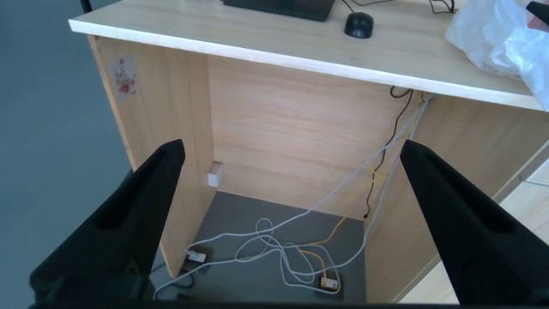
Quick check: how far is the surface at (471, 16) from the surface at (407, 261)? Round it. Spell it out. Sixty-one centimetres
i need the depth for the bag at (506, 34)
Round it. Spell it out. Thirty-eight centimetres
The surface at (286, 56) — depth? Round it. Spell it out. Thirty-nine centimetres
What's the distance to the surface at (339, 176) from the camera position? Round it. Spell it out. One hundred nine centimetres
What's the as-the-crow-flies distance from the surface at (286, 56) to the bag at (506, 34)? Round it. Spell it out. Thirty centimetres
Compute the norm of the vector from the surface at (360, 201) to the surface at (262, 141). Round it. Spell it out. Forty-eight centimetres
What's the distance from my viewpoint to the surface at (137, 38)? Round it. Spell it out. Forty-one centimetres
